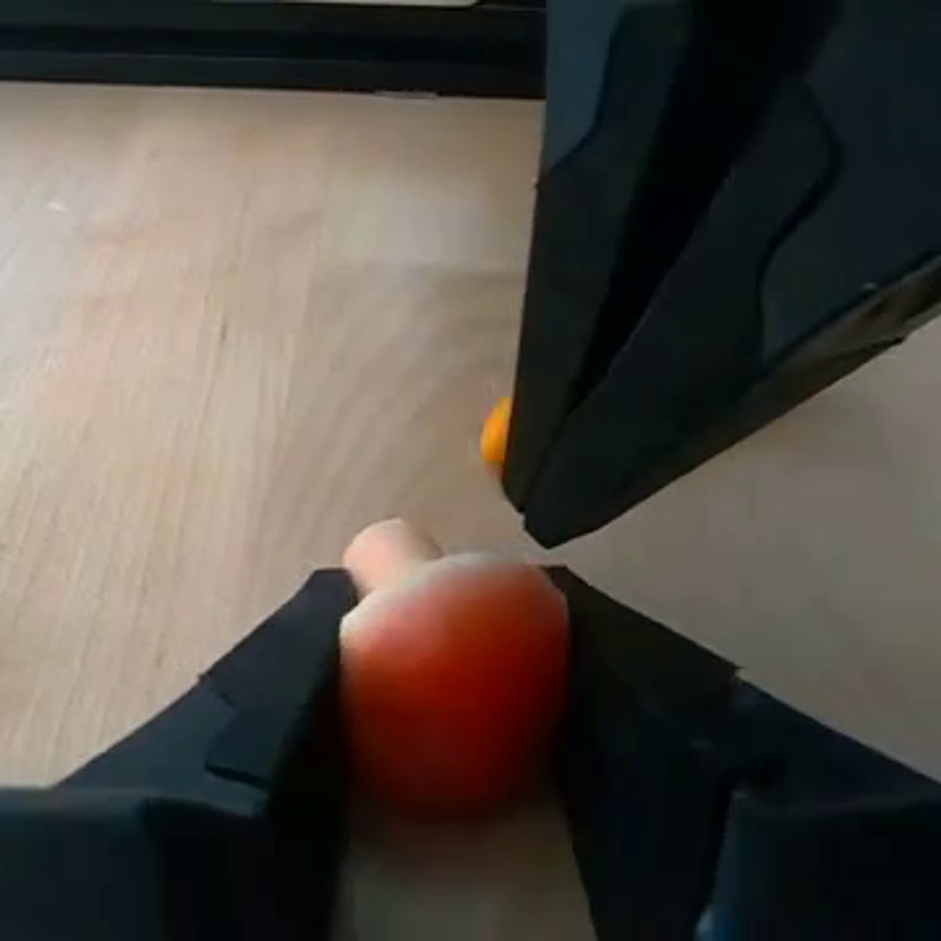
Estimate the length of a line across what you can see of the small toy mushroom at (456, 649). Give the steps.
Actual size ≈ 2.8 cm
Edge pixels: (456, 555), (456, 816)
Apparent size = 816 − 555 = 261 px
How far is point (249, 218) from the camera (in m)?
0.166
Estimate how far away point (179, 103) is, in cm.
19.6
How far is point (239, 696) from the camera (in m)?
0.072
